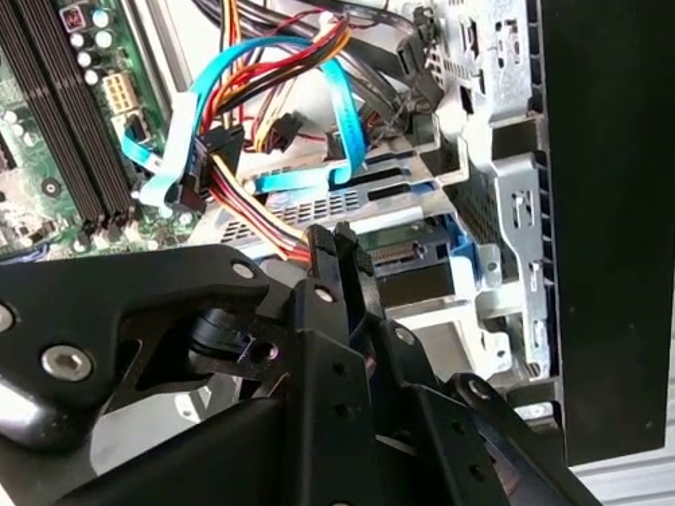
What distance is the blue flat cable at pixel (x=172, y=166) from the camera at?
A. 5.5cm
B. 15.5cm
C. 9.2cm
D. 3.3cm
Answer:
B.
